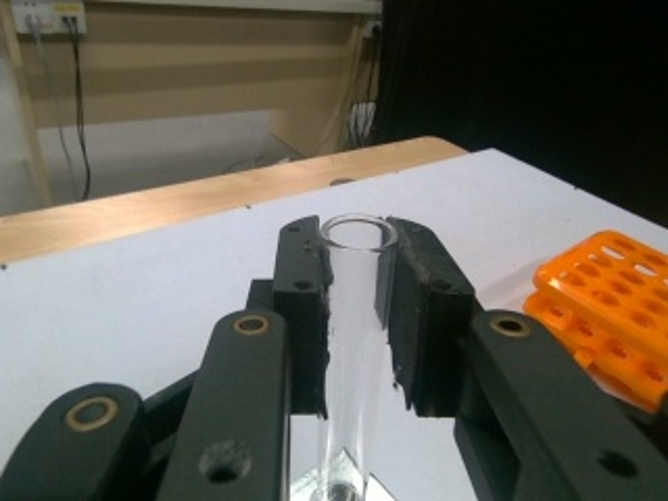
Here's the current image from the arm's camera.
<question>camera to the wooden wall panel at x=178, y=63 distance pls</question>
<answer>144.9 centimeters</answer>
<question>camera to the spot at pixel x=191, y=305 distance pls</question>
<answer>30.5 centimeters</answer>
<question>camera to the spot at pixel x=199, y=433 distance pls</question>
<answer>5.2 centimeters</answer>
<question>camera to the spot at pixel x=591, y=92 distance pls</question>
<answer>110.2 centimeters</answer>
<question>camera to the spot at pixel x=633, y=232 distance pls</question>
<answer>49.5 centimeters</answer>
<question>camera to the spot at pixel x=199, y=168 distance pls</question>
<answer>192.0 centimeters</answer>
